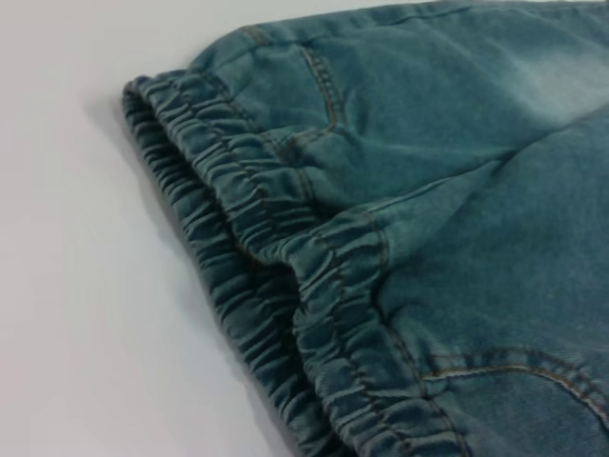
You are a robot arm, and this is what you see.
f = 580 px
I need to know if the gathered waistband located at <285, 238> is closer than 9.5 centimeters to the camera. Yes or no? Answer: no
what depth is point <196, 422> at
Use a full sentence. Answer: Along the camera's viewing axis, point <196, 422> is 20.1 centimeters out.
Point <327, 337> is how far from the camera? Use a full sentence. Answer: Point <327, 337> lies at roughly 22.4 centimeters from the camera.
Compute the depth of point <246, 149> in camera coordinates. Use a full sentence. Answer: The camera sees point <246, 149> at a depth of 25.4 centimeters.
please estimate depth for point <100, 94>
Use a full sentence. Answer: Point <100, 94> appears at a camera distance of 27.2 centimeters.
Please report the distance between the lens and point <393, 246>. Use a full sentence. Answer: The estimated depth of point <393, 246> from the camera is 25.0 centimeters.
